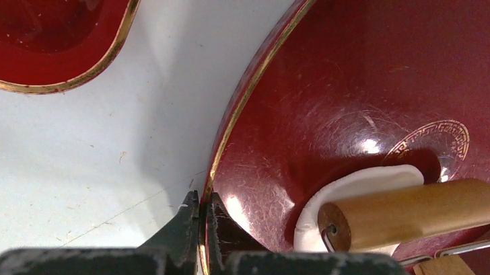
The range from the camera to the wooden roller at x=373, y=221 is 14.5 cm.
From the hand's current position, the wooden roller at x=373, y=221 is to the right.
